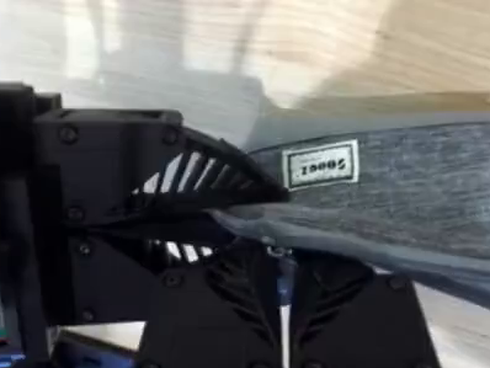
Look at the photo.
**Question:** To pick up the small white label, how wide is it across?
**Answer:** 1.9 cm

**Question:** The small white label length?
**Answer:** 3.5 cm

